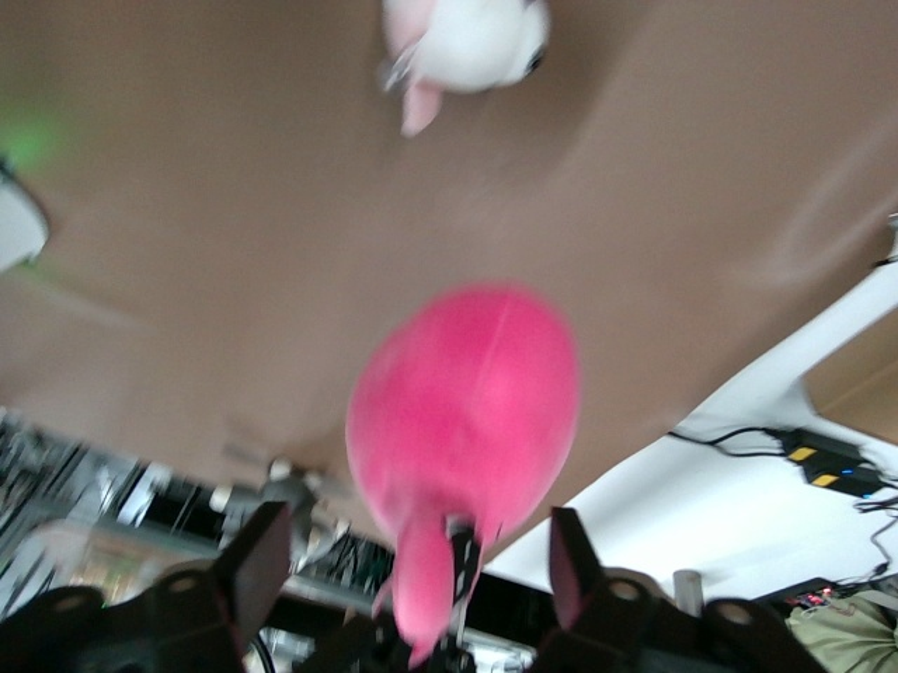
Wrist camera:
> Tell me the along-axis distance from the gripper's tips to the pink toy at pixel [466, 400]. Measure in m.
roughly 0.126 metres
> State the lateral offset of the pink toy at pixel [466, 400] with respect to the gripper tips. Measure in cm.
right 1.7 centimetres
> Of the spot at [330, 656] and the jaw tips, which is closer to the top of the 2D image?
the jaw tips
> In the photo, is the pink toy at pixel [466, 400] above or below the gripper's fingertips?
above
